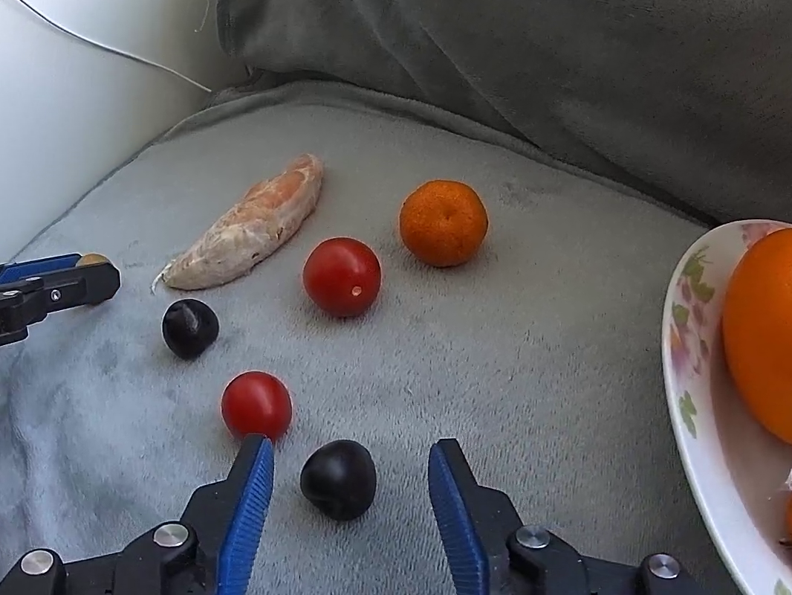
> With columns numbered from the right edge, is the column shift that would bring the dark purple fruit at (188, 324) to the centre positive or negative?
negative
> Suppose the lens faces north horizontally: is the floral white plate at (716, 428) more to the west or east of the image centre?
east
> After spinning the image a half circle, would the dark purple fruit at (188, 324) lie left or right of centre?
right
